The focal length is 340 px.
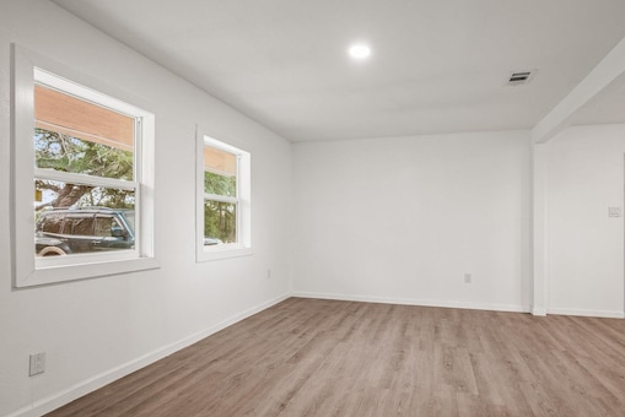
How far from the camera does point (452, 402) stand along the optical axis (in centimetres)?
222

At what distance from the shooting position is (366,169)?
18.6 feet

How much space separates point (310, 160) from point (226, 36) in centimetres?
338

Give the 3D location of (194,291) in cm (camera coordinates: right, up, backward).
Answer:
(-120, -87, -364)

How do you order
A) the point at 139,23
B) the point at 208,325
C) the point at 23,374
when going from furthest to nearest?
the point at 208,325 > the point at 139,23 > the point at 23,374

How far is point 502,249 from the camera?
4837 millimetres

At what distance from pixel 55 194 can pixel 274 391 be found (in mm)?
2056

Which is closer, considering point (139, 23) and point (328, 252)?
point (139, 23)

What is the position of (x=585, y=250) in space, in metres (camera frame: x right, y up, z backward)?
(3.80, -0.59, -4.42)

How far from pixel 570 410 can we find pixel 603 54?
270 centimetres

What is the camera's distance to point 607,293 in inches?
169

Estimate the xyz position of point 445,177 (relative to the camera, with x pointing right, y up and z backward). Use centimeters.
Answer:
(207, 48, -520)

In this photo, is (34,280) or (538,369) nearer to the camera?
(34,280)

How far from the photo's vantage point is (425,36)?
2.55 m

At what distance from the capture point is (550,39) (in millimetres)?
2487

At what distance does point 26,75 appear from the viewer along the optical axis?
2.29 metres

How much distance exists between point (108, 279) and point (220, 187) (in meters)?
1.90

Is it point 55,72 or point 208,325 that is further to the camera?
point 208,325

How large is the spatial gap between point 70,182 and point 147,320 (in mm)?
1269

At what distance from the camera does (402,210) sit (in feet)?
17.7

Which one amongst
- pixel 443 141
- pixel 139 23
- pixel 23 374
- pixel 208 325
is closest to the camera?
pixel 23 374

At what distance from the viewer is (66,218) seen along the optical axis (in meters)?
2.62

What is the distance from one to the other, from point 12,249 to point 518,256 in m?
5.44
